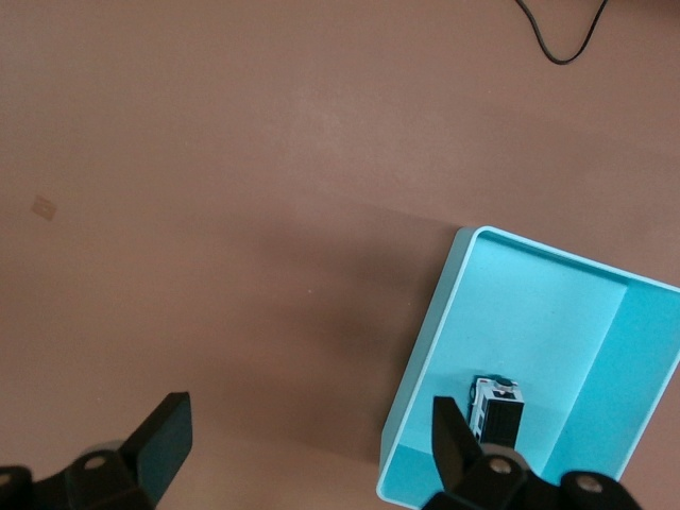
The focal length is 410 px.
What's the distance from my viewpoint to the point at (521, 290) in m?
Approximately 0.505 m
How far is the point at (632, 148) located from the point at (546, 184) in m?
Approximately 0.104 m
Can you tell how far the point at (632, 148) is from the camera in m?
Approximately 0.471 m
